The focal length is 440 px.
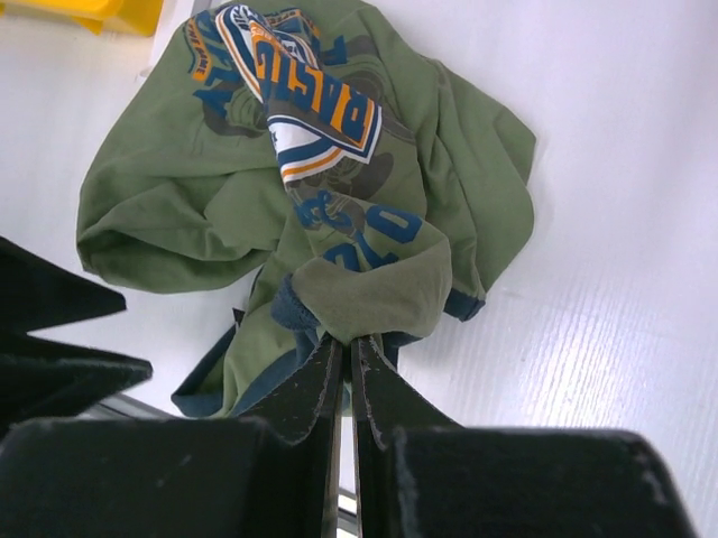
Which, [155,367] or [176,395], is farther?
[155,367]

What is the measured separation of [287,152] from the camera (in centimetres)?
23.3

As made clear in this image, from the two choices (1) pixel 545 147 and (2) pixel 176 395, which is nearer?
(1) pixel 545 147

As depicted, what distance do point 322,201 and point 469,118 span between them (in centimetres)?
13.0

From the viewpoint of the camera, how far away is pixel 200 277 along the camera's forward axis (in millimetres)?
312

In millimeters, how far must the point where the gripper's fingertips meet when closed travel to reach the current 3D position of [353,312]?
13

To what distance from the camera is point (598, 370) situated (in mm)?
287

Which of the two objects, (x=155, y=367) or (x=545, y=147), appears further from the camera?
(x=155, y=367)

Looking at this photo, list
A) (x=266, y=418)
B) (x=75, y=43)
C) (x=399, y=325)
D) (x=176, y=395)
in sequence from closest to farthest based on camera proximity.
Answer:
(x=266, y=418) < (x=399, y=325) < (x=176, y=395) < (x=75, y=43)

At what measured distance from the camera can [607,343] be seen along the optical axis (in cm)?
28.6

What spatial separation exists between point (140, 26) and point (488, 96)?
302mm

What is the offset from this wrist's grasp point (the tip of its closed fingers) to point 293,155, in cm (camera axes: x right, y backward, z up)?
(-3.1, -8.5, 8.3)

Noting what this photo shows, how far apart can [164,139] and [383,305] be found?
235 millimetres

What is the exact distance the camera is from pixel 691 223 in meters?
0.277

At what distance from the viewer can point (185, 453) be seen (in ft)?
0.106

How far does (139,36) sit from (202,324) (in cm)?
26.9

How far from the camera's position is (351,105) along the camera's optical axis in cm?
25.4

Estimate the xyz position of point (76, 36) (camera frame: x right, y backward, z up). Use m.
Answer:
(-0.269, -0.414, 0.225)

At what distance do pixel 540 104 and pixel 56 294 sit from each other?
0.337 m

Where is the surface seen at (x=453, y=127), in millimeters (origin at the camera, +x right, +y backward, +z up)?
(62, -286, 95)

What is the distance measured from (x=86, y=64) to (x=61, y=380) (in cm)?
33.4

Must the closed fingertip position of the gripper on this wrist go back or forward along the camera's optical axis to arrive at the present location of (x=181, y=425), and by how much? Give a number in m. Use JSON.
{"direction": "back", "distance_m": 0.115}

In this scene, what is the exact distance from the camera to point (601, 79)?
0.295 meters

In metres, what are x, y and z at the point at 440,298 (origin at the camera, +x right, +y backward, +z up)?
(0.033, -0.178, -0.010)

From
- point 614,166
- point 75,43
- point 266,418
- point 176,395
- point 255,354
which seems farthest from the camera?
point 75,43

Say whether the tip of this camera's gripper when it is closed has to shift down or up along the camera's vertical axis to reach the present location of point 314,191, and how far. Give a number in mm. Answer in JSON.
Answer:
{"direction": "up", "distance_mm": 63}

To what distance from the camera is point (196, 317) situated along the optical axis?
36.6 centimetres
